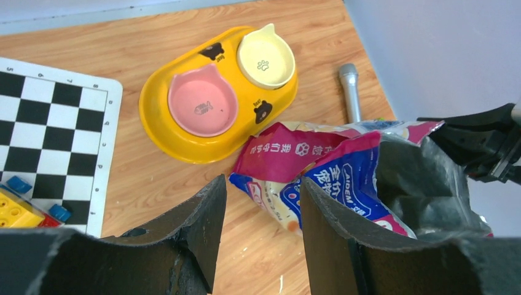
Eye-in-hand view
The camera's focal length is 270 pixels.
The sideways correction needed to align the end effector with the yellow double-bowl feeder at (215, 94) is 0.097 m to the left.
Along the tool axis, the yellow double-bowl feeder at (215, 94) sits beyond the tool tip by 0.334 m.
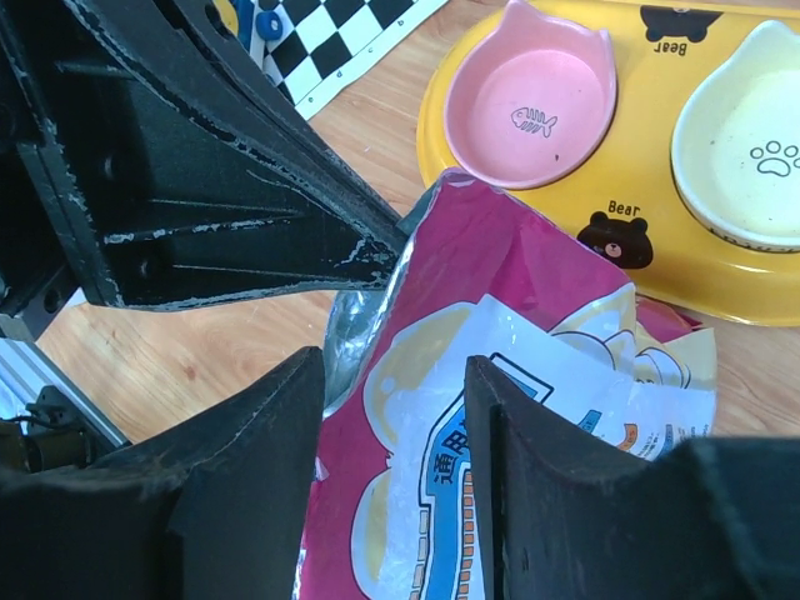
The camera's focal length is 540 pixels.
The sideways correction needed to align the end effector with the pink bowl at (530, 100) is 0.097 m to the right.
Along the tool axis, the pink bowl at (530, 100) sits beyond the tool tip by 0.305 m.
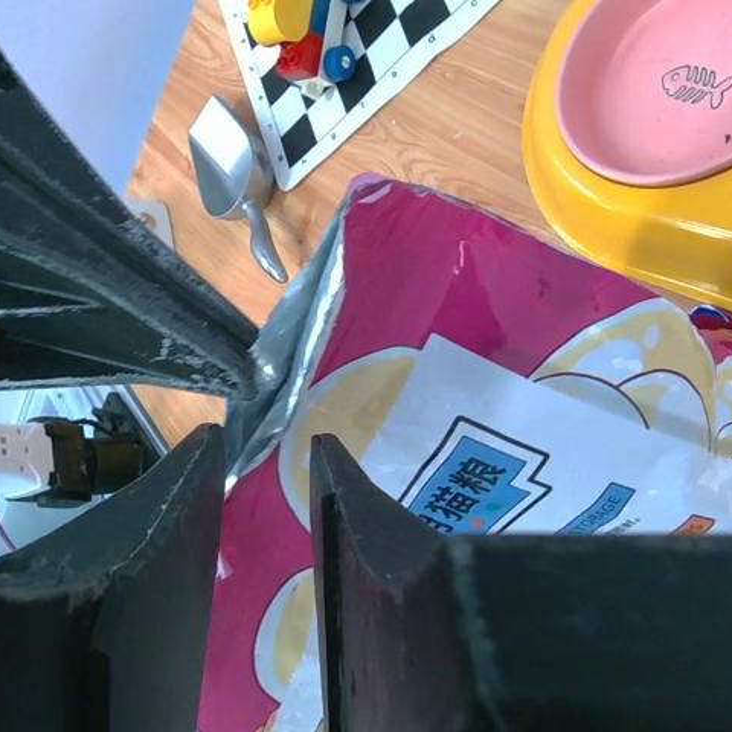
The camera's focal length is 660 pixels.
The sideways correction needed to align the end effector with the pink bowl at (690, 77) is 0.218 m to the right.
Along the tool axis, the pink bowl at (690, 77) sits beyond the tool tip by 0.257 m.
